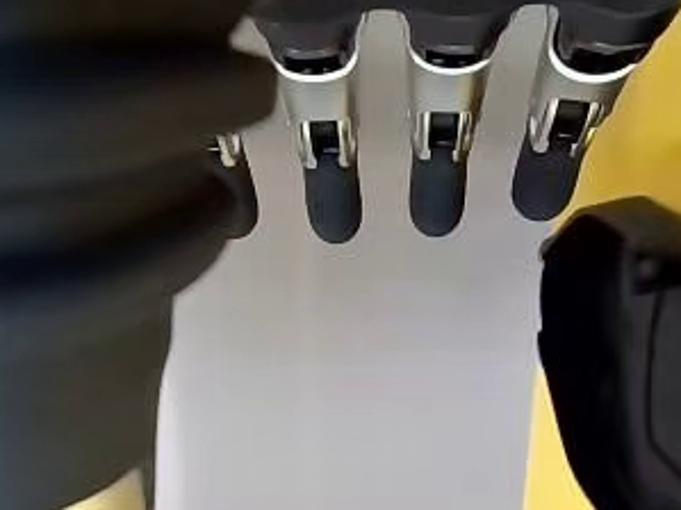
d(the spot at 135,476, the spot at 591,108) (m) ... 0.121
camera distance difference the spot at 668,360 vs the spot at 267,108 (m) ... 0.191
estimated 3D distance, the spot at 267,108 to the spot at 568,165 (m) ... 0.114
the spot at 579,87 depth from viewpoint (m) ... 0.144
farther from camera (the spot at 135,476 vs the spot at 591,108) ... spot at 591,108
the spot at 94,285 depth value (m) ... 0.056
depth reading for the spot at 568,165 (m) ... 0.167
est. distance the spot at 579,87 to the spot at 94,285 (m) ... 0.116
